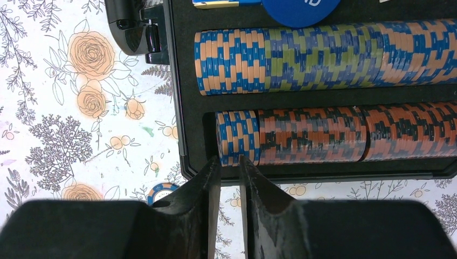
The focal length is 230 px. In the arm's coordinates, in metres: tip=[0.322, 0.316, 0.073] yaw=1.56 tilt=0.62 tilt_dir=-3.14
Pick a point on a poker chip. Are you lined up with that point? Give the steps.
Poker chip: pixel (387, 53)
Where the gripper would land, going straight down: (229, 159)
Offset right in the image ≈ 0.089 m
Offset up in the image ≈ 0.065 m
Image right, in the arm's axes = (cos(yaw), sin(yaw)) = (cos(1.56), sin(1.56)) = (0.011, 1.000)
Image up, in the arm's axes = (-sin(yaw), cos(yaw)) = (-1.000, 0.011)
Move = offset right × image right + offset up × image up = 0.089 × (0.011, 1.000) + 0.065 × (-1.000, 0.011) = (-0.064, 0.090) m
New position = tip + move = (0.322, 0.316) + (-0.064, 0.090) = (0.258, 0.406) m
Length of the move = √((-0.064)² + 0.090²) = 0.110 m
Lined up (within 0.02 m)? 0.110 ≥ 0.02, so no
